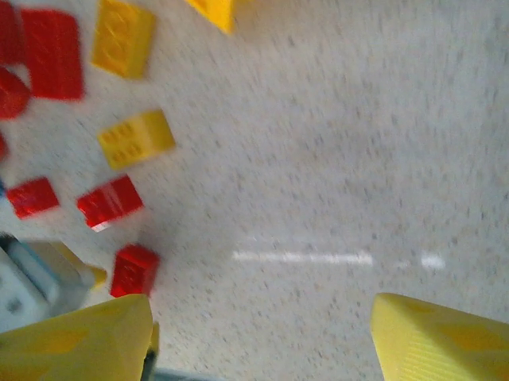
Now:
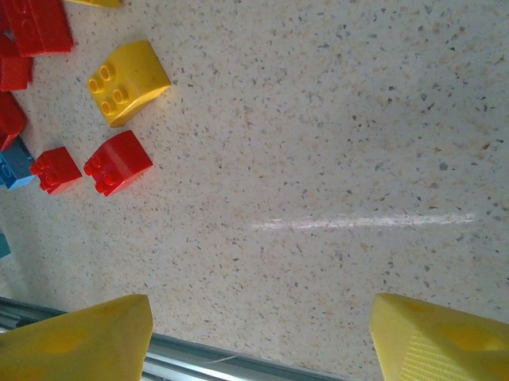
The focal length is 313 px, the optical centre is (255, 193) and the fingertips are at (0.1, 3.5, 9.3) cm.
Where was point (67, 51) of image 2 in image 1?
[77, 100]
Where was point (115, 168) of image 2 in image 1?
[110, 207]
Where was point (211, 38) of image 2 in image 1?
[219, 121]
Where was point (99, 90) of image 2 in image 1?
[112, 143]
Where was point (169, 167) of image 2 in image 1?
[159, 209]
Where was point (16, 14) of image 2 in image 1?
[36, 62]
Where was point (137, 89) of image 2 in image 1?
[150, 148]
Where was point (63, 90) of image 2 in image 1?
[59, 128]
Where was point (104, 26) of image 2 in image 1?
[120, 88]
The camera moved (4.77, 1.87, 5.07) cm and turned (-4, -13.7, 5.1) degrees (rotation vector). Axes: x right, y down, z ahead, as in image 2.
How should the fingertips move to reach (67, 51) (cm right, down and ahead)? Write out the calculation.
Match in image 1: (77, 100)
Lens distortion: small
Corrected for the turn = (77, 100) rotated by (4, 13.7, -5.1) degrees = (156, 98)
Disparity in x = 156 - 67 = 89 px
Pixels from centre = 156 - 255 = -99 px
Depth = (focal length * move right - pixels from centre * move ahead) / disparity = (313 * 4.77 - (-99) * 5.07) / 89 = (1493.01 - (-501.93)) / 89 = 1994.94 / 89 = 22.4 cm
Right of the camera: about -13.7 cm
Down from the camera: about -10.3 cm
From the fingertips = (right, down, depth) - fingertips = (-13.7, -10.3, 22.4) - (0.1, 3.5, 9.3) = (-13.8, -13.8, 13.1) cm
Between the fingers? no
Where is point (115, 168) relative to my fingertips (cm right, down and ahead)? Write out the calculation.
Match in image 1: (110, 207)
Lens distortion: small
Corrected for the turn = (110, 207) rotated by (4, 13.7, -5.1) degrees = (194, 194)
Disparity in x = 194 - 115 = 79 px
Pixels from centre = 194 - 255 = -61 px
Depth = (focal length * move right - pixels from centre * move ahead) / disparity = (313 * 4.77 - (-61) * 5.07) / 79 = (1493.01 - (-309.27)) / 79 = 1802.28 / 79 = 22.8 cm
Right of the camera = (x - centre x) * depth / focal length = (115 - 255) * 22.8 / 313 = -10.2 cm
Down from the camera = (y - centre y) * depth / focal length = (168 - 193) * 22.8 / 313 = -1.8 cm
From the fingertips = (right, down, depth) - fingertips = (-10.2, -1.8, 22.8) - (0.1, 3.5, 9.3) = (-10.3, -5.3, 13.5) cm
Between the fingers? no
